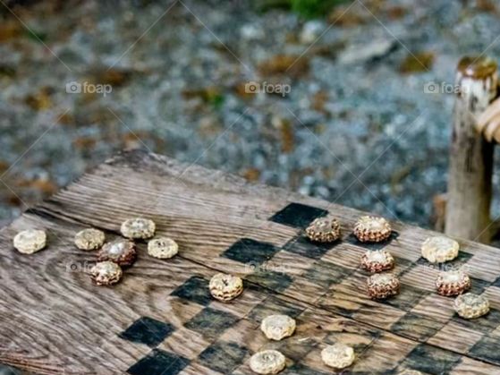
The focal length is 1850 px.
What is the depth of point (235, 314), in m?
1.451
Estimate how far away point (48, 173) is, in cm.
244.2
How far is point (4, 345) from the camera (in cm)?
142.7
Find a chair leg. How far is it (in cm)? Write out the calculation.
Location: (471, 152)
Edges: (466, 238), (475, 59)
Apparent span = sqrt((475 - 466)**2 + (238 - 59)**2) = 179 px
Real span ~ 18.0 cm
Depth = focal length * real span / apparent span = 1850 * 18.0 / 179 = 186.0 cm
